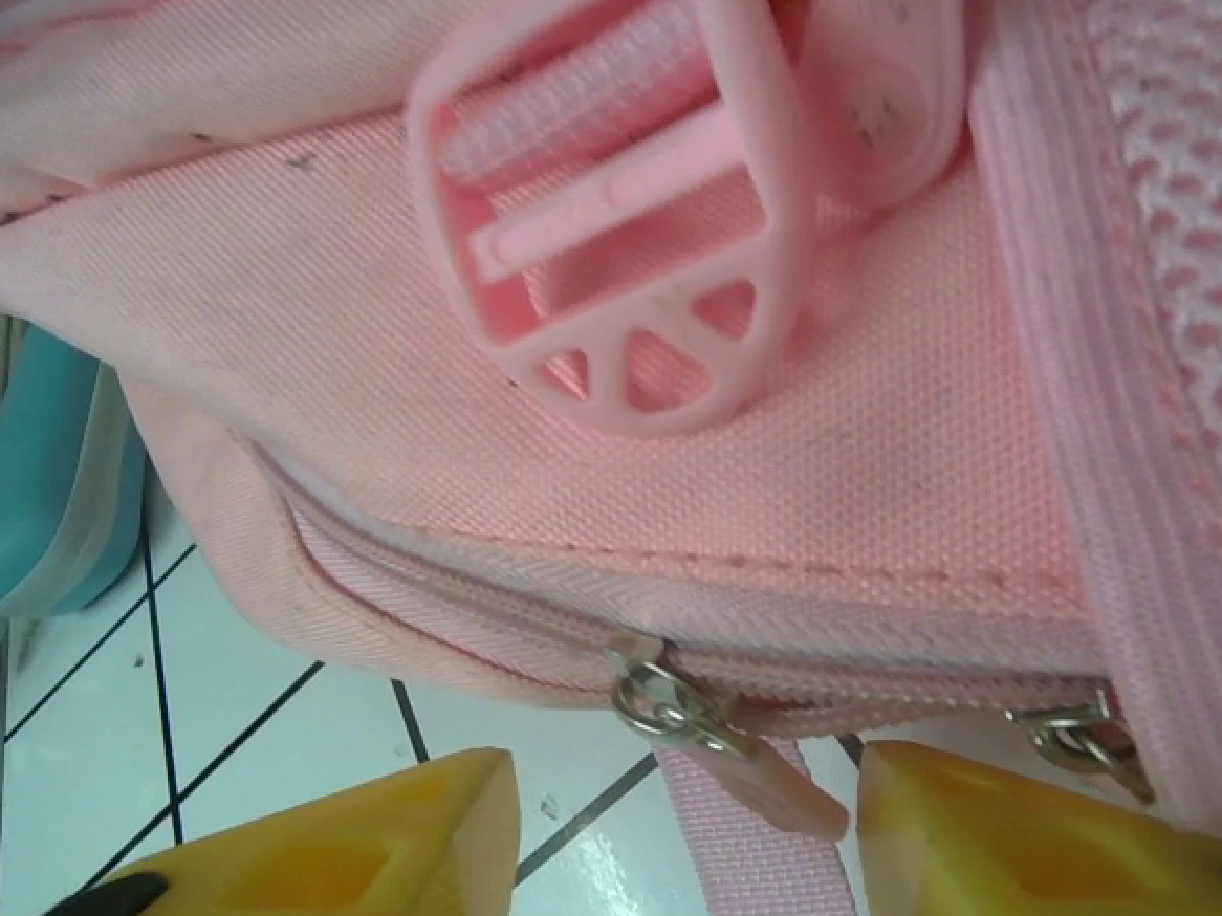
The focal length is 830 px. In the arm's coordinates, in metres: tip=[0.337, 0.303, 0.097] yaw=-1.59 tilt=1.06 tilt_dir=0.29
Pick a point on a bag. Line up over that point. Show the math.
Bag: at (629, 497)
Where the gripper would land: (897, 852)
Gap right in the picture ≈ 0.011 m, after correcting for the viewing angle (in raw pixels, the point is left of the landing spot)
Gap up in the picture ≈ 0.020 m
Picture right, in the arm's axes = (cos(yaw), sin(yaw)) = (cos(-1.59), sin(-1.59)) = (-0.019, -1.000)
Picture up, in the arm's axes = (-sin(yaw), cos(yaw)) = (1.000, -0.019)
Move = gap right · picture right + gap up · picture up = 0.011 · (-0.019, -1.000) + 0.020 · (1.000, -0.019) = (0.020, -0.011) m
New position = tip + move = (0.337, 0.303) + (0.020, -0.011) = (0.357, 0.292) m
Distance to move = √(0.020² + (-0.011)²) = 0.023 m
Lined up before the move (within 0.02 m)? 0.023 ≥ 0.02, so no
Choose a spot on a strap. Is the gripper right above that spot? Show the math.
Strap: at (766, 896)
Where the gripper would land: (897, 852)
Gap right in the picture ≈ -0.024 m
Gap up in the picture ≈ -0.006 m
Picture right, in the arm's axes = (cos(yaw), sin(yaw)) = (cos(-1.59), sin(-1.59)) = (-0.019, -1.000)
Picture up, in the arm's axes = (-sin(yaw), cos(yaw)) = (1.000, -0.019)
Move = gap right · picture right + gap up · picture up = -0.024 · (-0.019, -1.000) + (-0.006) · (1.000, -0.019) = (-0.006, 0.024) m
New position = tip + move = (0.337, 0.303) + (-0.006, 0.024) = (0.331, 0.327) m
Distance to move = √((-0.006)² + 0.024²) = 0.025 m
Lined up (within 0.02 m)? 0.025 ≥ 0.02, so no
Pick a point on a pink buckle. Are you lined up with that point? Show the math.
Pink buckle: at (619, 246)
Where the gripper would land: (897, 852)
Gap right in the picture ≈ 0.019 m, after correcting for the viewing angle (in raw pixels, the point is left of the landing spot)
Gap up in the picture ≈ 0.034 m
Picture right, in the arm's axes = (cos(yaw), sin(yaw)) = (cos(-1.59), sin(-1.59)) = (-0.019, -1.000)
Picture up, in the arm's axes = (-sin(yaw), cos(yaw)) = (1.000, -0.019)
Move = gap right · picture right + gap up · picture up = 0.019 · (-0.019, -1.000) + 0.034 · (1.000, -0.019) = (0.034, -0.020) m
New position = tip + move = (0.337, 0.303) + (0.034, -0.020) = (0.371, 0.283) m
Distance to move = √(0.034² + (-0.020)²) = 0.039 m
Lined up (within 0.02 m)? 0.039 ≥ 0.02, so no
